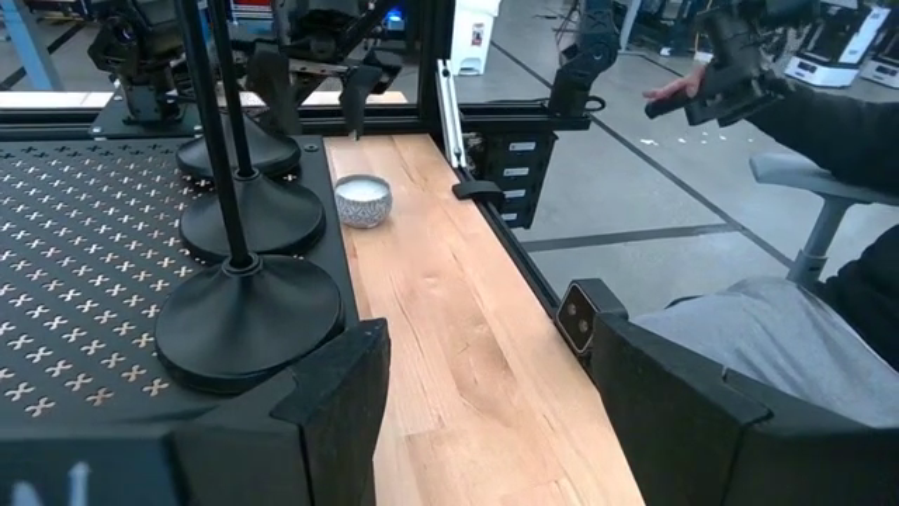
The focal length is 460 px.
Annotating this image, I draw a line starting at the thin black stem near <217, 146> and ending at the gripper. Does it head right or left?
right
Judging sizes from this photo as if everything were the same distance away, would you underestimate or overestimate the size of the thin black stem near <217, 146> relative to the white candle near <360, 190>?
overestimate
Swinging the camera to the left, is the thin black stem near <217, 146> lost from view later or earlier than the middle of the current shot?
later
